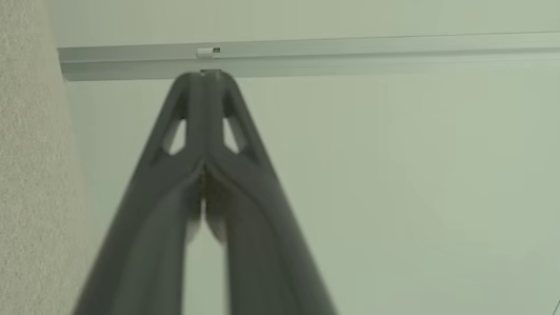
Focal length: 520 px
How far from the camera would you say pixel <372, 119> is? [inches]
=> Close to 34.2 inches.
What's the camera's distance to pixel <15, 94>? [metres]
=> Depth: 0.293 metres.
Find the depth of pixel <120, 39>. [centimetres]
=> Roughly 72.9 centimetres.
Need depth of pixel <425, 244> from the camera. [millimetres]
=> Close to 1065 millimetres.
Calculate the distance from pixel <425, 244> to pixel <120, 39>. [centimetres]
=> Somewhere around 68.6 centimetres.
